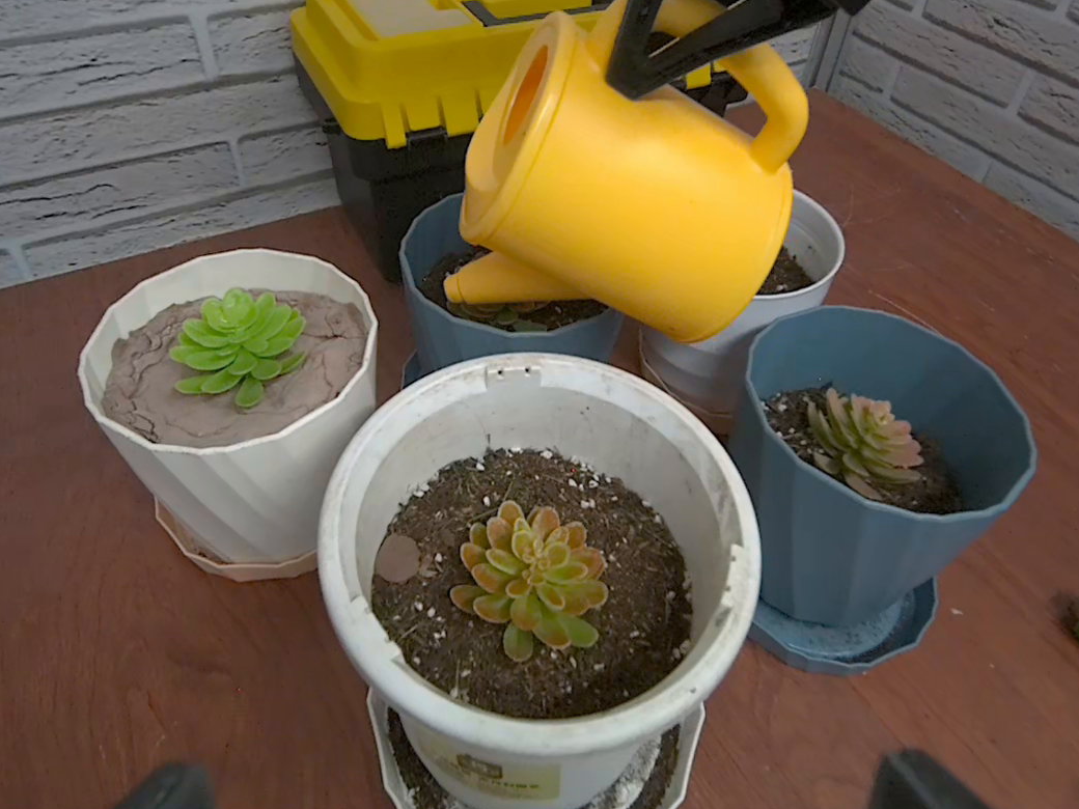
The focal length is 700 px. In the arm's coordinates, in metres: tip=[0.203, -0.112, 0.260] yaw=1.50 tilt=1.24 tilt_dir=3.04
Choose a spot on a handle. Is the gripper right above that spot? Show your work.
Handle: at (774, 149)
Where the gripper would land: below the image
Gap right in the image ≈ 0.097 m
Gap up in the image ≈ 0.237 m
Image right, in the arm's axes = (cos(yaw), sin(yaw)) = (cos(1.50), sin(1.50)) = (0.071, 0.997)
Image up, in the arm's axes = (-sin(yaw), cos(yaw)) = (-0.997, 0.071)
Move = gap right × image right + gap up × image up = 0.097 × (0.071, 0.997) + 0.237 × (-0.997, 0.071) = (-0.229, 0.114) m
Target = tip + move = (0.203, -0.112) + (-0.229, 0.114) = (-0.026, 0.002) m
Length of the move = √((-0.229)² + 0.114²) = 0.256 m
Lined up (within 0.02 m)? 0.256 ≥ 0.02, so no
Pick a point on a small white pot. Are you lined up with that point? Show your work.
Small white pot: at (476, 742)
Where the gripper would land: below the image
Gap right in the image ≈ -0.012 m
Gap up in the image ≈ 0.044 m
Image right, in the arm's axes = (cos(yaw), sin(yaw)) = (cos(1.50), sin(1.50)) = (0.071, 0.997)
Image up, in the arm's axes = (-sin(yaw), cos(yaw)) = (-0.997, 0.071)
Move = gap right × image right + gap up × image up = -0.012 × (0.071, 0.997) + 0.044 × (-0.997, 0.071) = (-0.045, -0.009) m
Target = tip + move = (0.203, -0.112) + (-0.045, -0.009) = (0.158, -0.121) m
Length of the move = √((-0.045)² + (-0.009)²) = 0.046 m
Lined up (within 0.02 m)? 0.046 ≥ 0.02, so no
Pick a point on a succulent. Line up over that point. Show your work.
Succulent: at (532, 564)
Where the gripper would land: below the image
Gap right in the image ≈ 0.006 m
Gap up in the image ≈ 0.115 m
Image right, in the arm's axes = (cos(yaw), sin(yaw)) = (cos(1.50), sin(1.50)) = (0.071, 0.997)
Image up, in the arm's axes = (-sin(yaw), cos(yaw)) = (-0.997, 0.071)
Move = gap right × image right + gap up × image up = 0.006 × (0.071, 0.997) + 0.115 × (-0.997, 0.071) = (-0.114, 0.014) m
Target = tip + move = (0.203, -0.112) + (-0.114, 0.014) = (0.089, -0.098) m
Length of the move = √((-0.114)² + 0.014²) = 0.115 m
Lined up before moving (within 0.02 m)? 0.115 ≥ 0.02, so no
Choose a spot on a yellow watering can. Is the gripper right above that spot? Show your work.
Yellow watering can: at (629, 205)
Where the gripper would land: below the image
Gap right in the image ≈ 0.037 m
Gap up in the image ≈ 0.215 m
Image right, in the arm's axes = (cos(yaw), sin(yaw)) = (cos(1.50), sin(1.50)) = (0.071, 0.997)
Image up, in the arm's axes = (-sin(yaw), cos(yaw)) = (-0.997, 0.071)
Move = gap right × image right + gap up × image up = 0.037 × (0.071, 0.997) + 0.215 × (-0.997, 0.071) = (-0.212, 0.052) m
Target = tip + move = (0.203, -0.112) + (-0.212, 0.052) = (-0.009, -0.060) m
Length of the move = √((-0.212)² + 0.052²) = 0.218 m
Lined up (within 0.02 m)? 0.218 ≥ 0.02, so no
